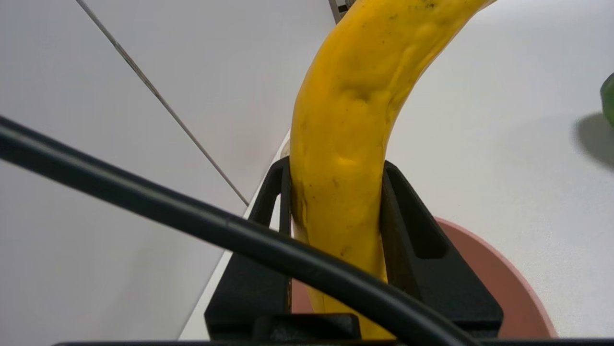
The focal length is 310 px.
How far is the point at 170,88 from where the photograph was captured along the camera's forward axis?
0.901ft

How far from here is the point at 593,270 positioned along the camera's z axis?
7.85 inches

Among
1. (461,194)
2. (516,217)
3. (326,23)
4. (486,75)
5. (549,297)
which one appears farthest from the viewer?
(326,23)

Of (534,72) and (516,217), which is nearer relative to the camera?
(516,217)

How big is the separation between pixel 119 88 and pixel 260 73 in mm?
186

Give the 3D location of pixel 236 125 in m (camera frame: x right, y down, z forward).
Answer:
(-0.080, -0.056, 0.351)

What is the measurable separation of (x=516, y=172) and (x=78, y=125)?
0.35m

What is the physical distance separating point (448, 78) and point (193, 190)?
0.33 m

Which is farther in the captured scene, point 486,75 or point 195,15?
point 486,75

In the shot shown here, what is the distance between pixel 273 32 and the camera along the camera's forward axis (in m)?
0.41

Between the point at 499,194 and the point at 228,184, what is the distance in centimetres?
26.2

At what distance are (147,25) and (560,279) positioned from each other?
36.0 centimetres

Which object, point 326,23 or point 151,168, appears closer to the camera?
point 151,168

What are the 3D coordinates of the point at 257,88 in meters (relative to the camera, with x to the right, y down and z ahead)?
(-0.061, -0.108, 0.386)

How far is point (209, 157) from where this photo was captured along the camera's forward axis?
318 millimetres

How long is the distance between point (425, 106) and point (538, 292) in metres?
0.23

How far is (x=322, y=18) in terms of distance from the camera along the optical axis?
548 mm

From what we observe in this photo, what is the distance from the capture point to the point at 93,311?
23.1 cm

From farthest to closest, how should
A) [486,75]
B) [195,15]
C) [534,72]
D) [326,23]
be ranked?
1. [326,23]
2. [486,75]
3. [534,72]
4. [195,15]

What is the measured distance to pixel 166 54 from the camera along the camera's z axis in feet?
0.89

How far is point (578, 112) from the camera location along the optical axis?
281 mm

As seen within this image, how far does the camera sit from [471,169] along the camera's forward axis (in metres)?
0.29

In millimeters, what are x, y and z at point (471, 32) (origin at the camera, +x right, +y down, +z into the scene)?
(234, -202, 435)
